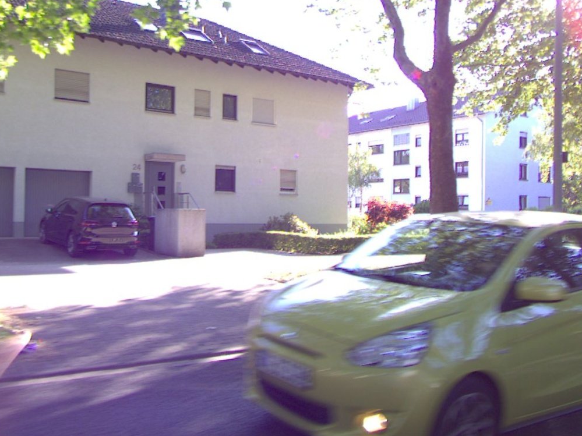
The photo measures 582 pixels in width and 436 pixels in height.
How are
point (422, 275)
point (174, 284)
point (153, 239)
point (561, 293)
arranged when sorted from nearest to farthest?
point (561, 293) → point (422, 275) → point (174, 284) → point (153, 239)

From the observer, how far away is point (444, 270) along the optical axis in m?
4.36

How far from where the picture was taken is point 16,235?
1609 cm

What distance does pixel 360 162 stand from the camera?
40824mm

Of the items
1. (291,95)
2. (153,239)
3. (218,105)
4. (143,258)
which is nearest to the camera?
(143,258)

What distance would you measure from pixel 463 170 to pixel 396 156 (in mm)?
8770

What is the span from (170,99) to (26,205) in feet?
20.9

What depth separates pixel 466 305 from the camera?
3673 millimetres

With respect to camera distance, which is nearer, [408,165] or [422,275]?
[422,275]

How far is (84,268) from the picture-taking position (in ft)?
35.6

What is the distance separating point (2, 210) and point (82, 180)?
279 centimetres

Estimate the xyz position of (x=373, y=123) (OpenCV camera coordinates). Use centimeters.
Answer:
(841, -944, 6102)

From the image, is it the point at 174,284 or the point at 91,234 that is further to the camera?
the point at 91,234

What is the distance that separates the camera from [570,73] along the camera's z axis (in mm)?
17196

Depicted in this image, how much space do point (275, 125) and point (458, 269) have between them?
64.9 ft

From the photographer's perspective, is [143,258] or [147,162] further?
[147,162]

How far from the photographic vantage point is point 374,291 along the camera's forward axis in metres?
4.20

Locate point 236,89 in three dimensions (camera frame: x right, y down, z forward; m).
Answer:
(-2.17, -4.88, 22.39)

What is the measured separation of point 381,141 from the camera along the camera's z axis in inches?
2383

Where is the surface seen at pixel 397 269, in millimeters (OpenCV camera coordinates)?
(811, 380, 4620)

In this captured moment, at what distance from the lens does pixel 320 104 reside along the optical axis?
25178 mm

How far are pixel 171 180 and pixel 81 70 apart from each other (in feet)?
16.0

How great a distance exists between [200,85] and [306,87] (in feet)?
17.3
